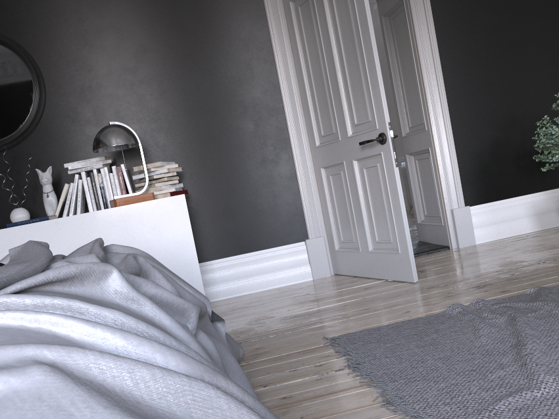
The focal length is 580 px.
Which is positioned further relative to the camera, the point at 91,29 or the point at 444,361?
the point at 91,29

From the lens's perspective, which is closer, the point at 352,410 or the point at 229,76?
the point at 352,410

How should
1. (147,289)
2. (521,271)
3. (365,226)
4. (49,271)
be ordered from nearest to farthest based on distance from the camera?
(49,271) < (147,289) < (521,271) < (365,226)

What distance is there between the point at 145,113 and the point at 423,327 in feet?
9.36

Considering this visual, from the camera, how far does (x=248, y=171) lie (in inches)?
187

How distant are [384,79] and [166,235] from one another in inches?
289

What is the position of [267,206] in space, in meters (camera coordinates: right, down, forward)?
(-0.10, -0.02, 4.79)

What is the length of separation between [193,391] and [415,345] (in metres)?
1.75

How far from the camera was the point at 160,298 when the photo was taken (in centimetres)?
180

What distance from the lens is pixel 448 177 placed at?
5052 millimetres

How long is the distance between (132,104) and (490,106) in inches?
119

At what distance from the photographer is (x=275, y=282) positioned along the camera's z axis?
476cm

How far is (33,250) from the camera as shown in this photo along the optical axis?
214cm

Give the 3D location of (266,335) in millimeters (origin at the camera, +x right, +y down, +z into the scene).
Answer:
(-72, 708, 3245)

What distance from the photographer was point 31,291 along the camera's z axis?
4.71 feet

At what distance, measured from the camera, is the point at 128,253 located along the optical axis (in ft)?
7.38

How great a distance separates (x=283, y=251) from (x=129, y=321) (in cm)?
359

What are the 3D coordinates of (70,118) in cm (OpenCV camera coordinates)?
(-163, -71, 452)

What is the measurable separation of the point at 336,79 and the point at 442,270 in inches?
62.1

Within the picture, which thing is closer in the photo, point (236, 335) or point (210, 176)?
point (236, 335)

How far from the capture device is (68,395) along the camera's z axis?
861 millimetres

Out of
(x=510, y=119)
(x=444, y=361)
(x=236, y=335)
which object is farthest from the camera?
(x=510, y=119)

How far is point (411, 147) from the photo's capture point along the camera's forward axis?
18.1 ft
